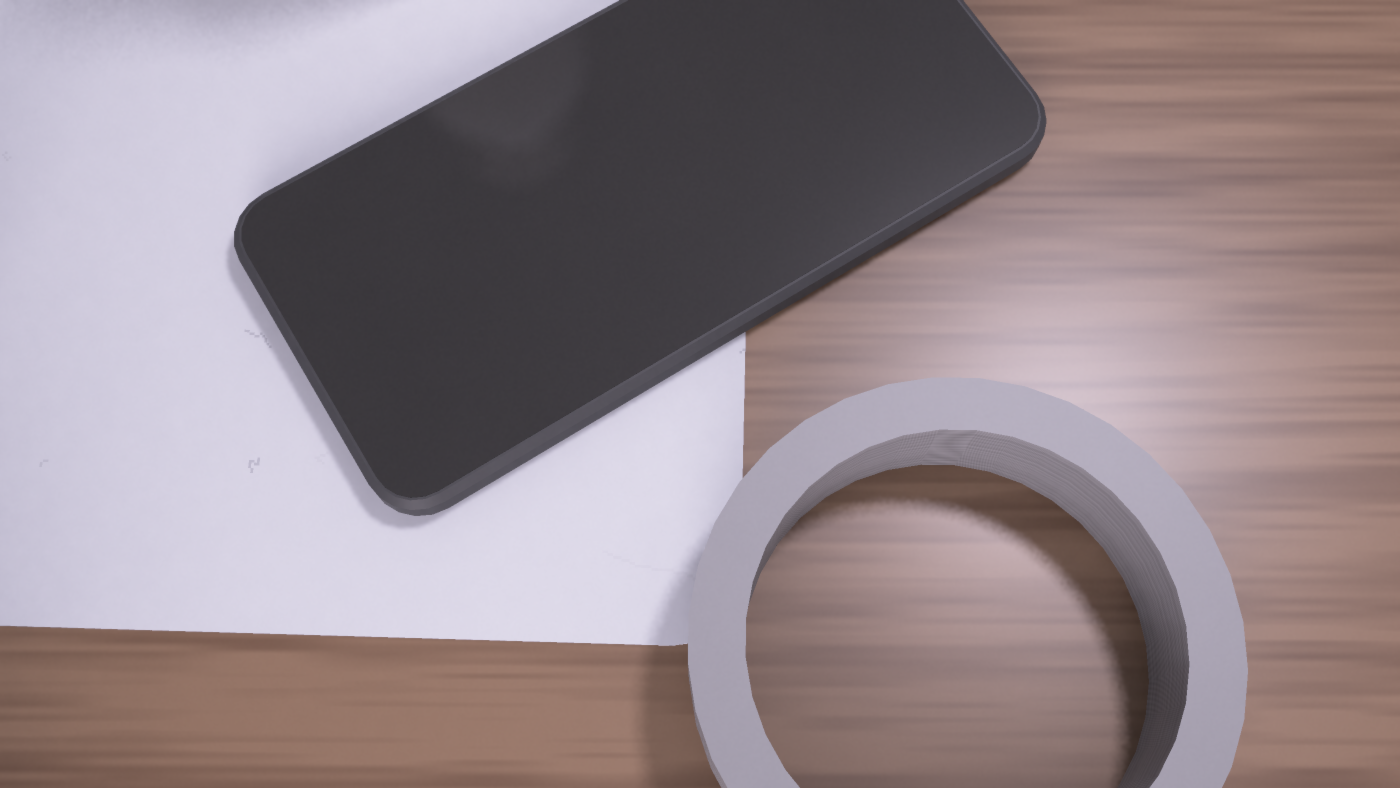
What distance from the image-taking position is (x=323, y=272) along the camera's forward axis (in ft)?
0.957

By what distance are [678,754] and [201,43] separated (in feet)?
0.592

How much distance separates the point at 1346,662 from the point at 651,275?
0.494 feet

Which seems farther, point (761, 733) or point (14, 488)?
point (14, 488)

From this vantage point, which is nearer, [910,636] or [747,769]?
[747,769]

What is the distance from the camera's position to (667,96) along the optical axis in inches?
11.96

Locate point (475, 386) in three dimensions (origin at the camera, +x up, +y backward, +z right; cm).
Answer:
(0.1, -28.4, -4.3)

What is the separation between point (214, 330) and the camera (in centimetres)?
29.7

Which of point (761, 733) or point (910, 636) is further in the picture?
point (910, 636)

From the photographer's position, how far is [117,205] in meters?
0.305

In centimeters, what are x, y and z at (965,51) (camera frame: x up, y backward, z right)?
(7.1, -30.7, 5.5)

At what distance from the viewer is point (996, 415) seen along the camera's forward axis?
26.6cm

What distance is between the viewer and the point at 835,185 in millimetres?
298

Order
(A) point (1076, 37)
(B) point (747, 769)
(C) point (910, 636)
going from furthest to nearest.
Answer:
(A) point (1076, 37) > (C) point (910, 636) > (B) point (747, 769)

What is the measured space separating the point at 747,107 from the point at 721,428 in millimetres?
67

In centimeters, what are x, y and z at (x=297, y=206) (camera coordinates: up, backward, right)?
(3.8, -29.6, -8.1)

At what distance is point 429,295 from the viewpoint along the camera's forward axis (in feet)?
0.952

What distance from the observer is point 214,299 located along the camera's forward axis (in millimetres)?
299

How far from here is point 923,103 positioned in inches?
11.94

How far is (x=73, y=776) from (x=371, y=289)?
10.5cm

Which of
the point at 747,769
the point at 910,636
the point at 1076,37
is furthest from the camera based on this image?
the point at 1076,37

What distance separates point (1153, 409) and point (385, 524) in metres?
0.152

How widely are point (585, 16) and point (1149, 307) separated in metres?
0.134
